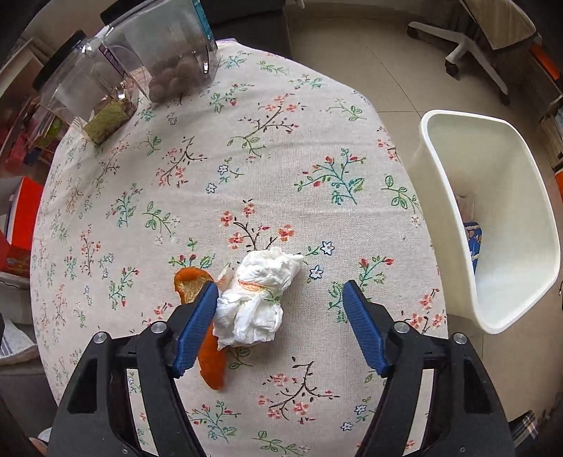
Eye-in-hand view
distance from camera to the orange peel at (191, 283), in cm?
13.5 centimetres, roughly.
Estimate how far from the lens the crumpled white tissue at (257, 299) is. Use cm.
Its depth is about 10.7 centimetres.
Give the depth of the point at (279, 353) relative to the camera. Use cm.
12.7 centimetres, roughly.
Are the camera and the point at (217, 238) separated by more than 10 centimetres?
Yes
